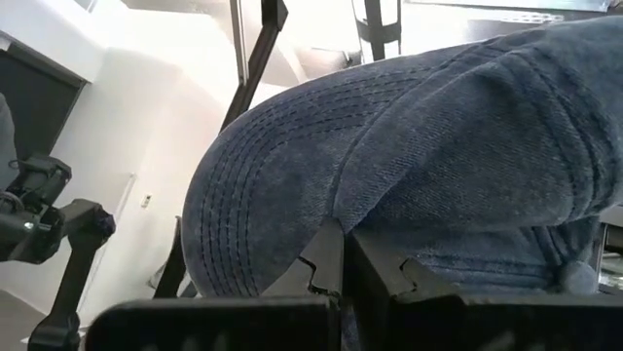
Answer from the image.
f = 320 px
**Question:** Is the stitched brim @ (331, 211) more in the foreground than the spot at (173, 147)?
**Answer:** yep

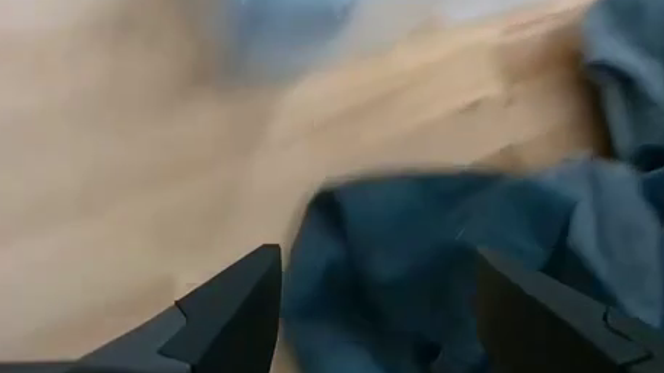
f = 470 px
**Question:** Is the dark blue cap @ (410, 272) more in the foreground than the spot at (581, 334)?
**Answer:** nope

